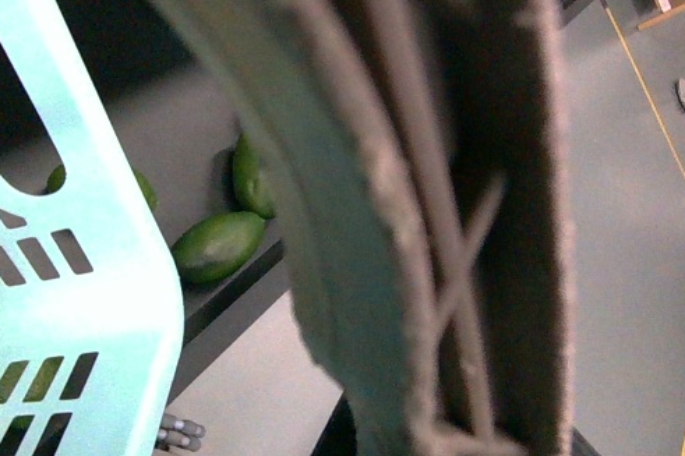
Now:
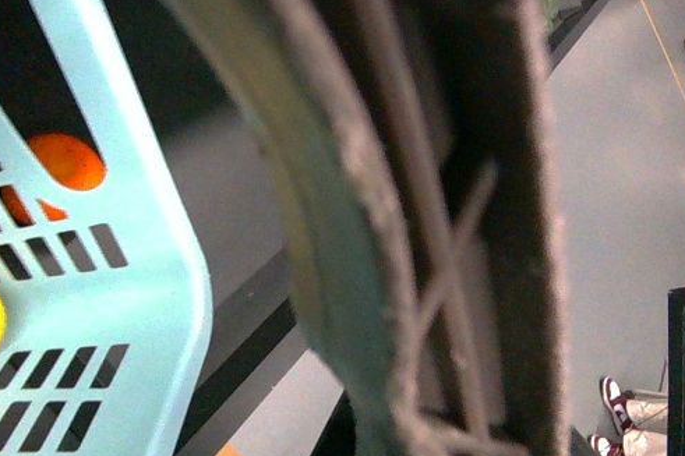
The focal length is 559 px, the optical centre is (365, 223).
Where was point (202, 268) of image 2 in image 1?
moved
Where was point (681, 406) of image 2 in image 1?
moved
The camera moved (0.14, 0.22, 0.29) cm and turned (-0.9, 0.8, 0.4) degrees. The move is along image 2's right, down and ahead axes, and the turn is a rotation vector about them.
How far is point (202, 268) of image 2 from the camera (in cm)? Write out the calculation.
Match in image 1: it moved, so can't triangulate
Depth by eye ≈ 25.3 cm
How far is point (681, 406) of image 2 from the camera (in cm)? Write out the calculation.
Match in image 1: it moved, so can't triangulate
Depth by eye ≈ 19.6 cm
